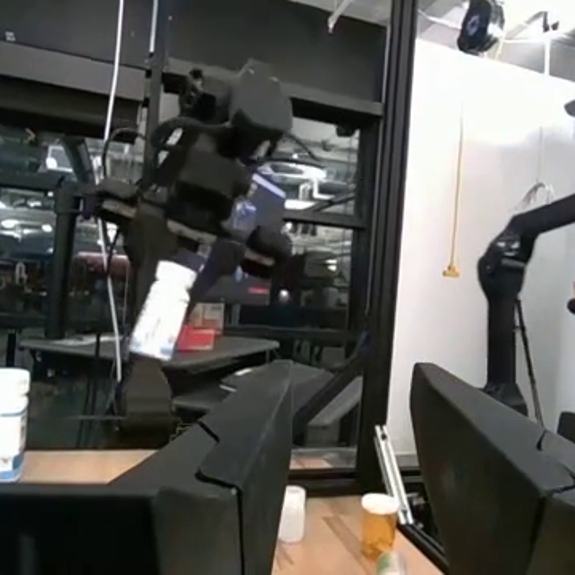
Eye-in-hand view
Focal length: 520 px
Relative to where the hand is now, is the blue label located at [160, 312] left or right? Left.
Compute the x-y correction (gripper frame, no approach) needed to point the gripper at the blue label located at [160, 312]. Left: 5.2 inches; down: 4.5 inches.
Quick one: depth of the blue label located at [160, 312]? 17.6 inches.
